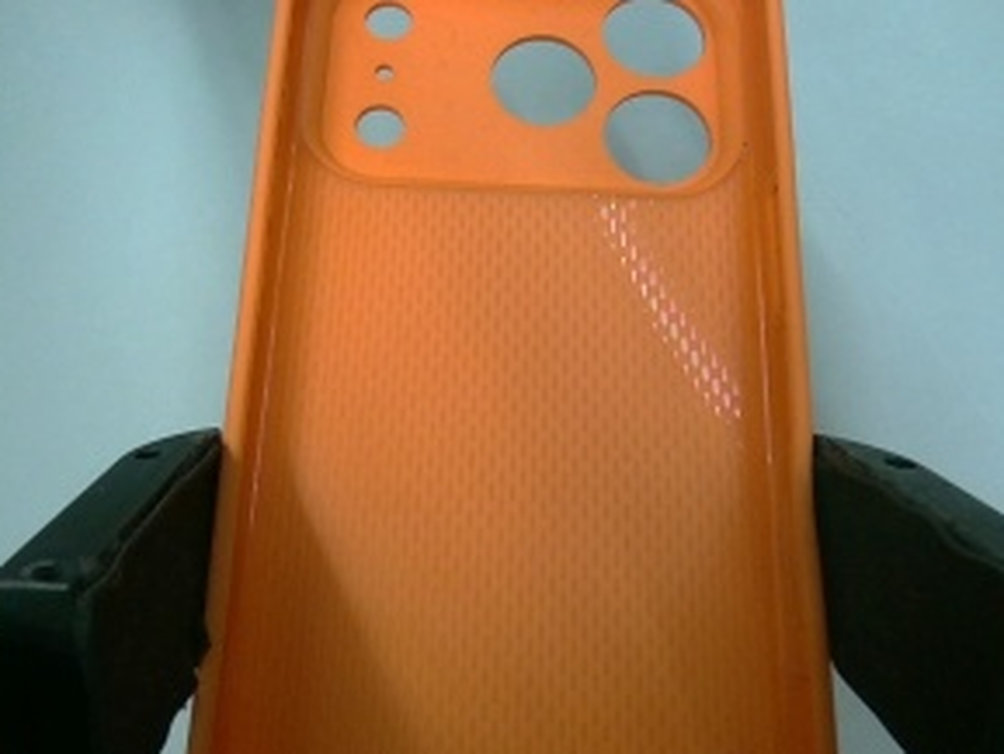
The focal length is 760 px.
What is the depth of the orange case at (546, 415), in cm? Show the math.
Physical size ≈ 6.6 cm
Opposite edges: (231, 415), (807, 415)
Size in the image = 807 − 231 = 576 px
Depth = focal length × physical size ÷ size in the image = 760 × 6.6 ÷ 576 = 8.7 cm
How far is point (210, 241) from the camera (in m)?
0.171
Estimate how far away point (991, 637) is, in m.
0.060
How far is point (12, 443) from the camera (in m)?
0.156
